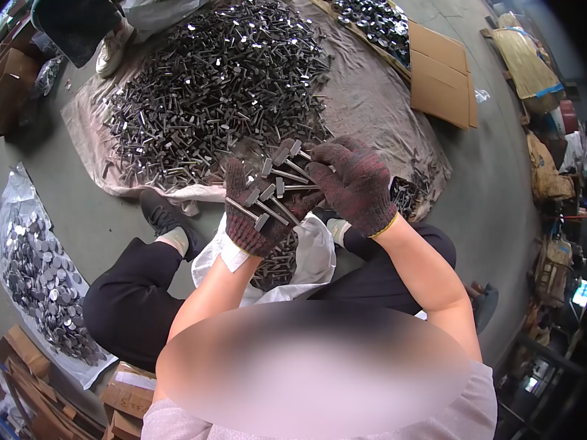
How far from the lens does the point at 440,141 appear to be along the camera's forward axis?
2.616ft

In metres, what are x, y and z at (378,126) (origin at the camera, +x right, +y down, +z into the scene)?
(0.307, -0.331, 0.714)

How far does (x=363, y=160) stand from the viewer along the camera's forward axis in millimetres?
233

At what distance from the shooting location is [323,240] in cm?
41.5

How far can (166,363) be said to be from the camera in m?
0.241

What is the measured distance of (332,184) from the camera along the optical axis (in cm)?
25.9

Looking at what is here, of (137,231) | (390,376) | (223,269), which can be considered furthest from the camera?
(137,231)

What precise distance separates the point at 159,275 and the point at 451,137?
1.165 meters

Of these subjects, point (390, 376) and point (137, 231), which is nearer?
point (390, 376)

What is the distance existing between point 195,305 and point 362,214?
0.800 ft

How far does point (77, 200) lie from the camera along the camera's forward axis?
0.487m

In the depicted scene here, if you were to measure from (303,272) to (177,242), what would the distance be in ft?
0.986

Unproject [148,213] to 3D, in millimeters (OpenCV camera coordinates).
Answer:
(-392, -20, 522)

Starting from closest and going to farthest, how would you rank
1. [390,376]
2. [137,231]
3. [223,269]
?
1. [390,376]
2. [223,269]
3. [137,231]

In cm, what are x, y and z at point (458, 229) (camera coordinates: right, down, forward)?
(79.0, 4.2, 85.5)

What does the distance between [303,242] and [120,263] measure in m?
0.355

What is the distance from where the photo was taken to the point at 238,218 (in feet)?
0.945

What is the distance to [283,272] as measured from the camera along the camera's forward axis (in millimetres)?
574

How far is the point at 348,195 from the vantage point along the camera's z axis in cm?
24.7

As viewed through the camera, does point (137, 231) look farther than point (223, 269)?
Yes

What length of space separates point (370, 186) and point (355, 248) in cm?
31.3

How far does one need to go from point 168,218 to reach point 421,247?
0.548 metres
